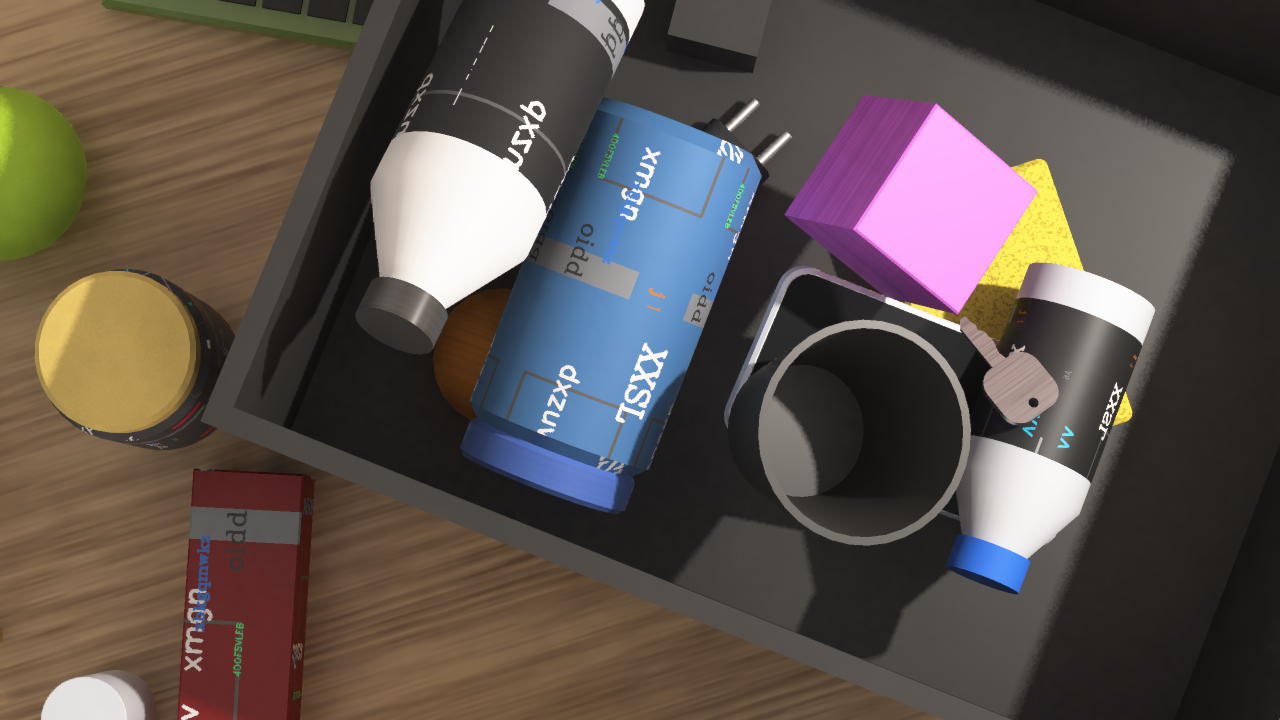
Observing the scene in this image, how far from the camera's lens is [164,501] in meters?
1.138

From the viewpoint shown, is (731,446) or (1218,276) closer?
(731,446)

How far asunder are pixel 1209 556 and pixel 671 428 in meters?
0.228

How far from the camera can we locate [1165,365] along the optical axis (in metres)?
1.140

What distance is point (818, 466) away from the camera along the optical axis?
41.79 inches

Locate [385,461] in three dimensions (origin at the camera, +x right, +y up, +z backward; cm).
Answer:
(-10.5, -4.2, -113.6)

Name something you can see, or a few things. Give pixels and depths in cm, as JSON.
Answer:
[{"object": "key", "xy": [1012, 379], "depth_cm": 104.3}, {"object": "jar", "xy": [610, 307], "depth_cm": 101.2}]

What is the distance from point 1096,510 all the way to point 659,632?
0.615 ft

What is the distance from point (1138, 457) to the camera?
1138 mm

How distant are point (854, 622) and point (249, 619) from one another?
24.7cm

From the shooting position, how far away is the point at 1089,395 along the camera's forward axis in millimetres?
1049

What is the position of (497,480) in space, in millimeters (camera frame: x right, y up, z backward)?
(-59, -50, -1136)

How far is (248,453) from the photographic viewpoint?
44.85 inches

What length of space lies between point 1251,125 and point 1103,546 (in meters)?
0.187

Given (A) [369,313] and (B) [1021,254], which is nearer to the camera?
(A) [369,313]

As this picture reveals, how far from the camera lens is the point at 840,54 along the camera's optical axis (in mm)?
1149

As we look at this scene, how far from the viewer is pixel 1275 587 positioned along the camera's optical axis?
104.7 centimetres

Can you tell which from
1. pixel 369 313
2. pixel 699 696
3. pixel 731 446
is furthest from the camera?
pixel 699 696
